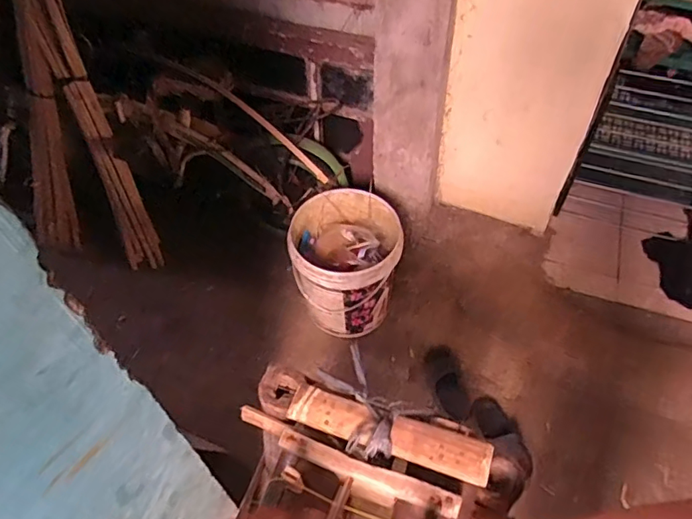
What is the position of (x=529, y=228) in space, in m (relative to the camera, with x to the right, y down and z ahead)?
(0.634, -0.109, 1.840)

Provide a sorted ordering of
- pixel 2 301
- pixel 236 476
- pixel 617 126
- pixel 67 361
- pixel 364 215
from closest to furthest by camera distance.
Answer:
pixel 2 301 → pixel 67 361 → pixel 236 476 → pixel 364 215 → pixel 617 126

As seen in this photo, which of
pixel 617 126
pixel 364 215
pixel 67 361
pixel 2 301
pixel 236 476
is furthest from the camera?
pixel 617 126

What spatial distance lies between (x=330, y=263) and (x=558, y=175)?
794 mm

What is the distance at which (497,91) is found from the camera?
151.8 cm

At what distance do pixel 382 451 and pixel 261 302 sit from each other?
128.6 cm

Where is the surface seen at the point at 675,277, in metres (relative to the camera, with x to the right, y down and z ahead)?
(1.084, 0.060, 1.752)

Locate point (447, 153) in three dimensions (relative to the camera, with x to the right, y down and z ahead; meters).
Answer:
(0.323, -0.338, 1.703)

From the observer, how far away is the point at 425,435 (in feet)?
1.781

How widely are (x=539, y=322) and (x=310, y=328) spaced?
0.739 m

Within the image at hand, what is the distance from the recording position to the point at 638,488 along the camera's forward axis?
4.507ft

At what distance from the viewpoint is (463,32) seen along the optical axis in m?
1.388

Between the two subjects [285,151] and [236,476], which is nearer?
[236,476]

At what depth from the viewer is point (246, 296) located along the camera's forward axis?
178.8 cm

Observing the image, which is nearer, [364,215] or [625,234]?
[364,215]

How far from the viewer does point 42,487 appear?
55.9 cm

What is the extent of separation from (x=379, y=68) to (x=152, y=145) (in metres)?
0.779

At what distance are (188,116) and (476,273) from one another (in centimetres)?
108.4

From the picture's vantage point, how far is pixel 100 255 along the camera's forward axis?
6.195ft

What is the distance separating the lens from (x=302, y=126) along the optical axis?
1.592m

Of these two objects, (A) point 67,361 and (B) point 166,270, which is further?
(B) point 166,270

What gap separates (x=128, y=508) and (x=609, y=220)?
175.8 centimetres

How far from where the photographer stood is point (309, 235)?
1.584 meters
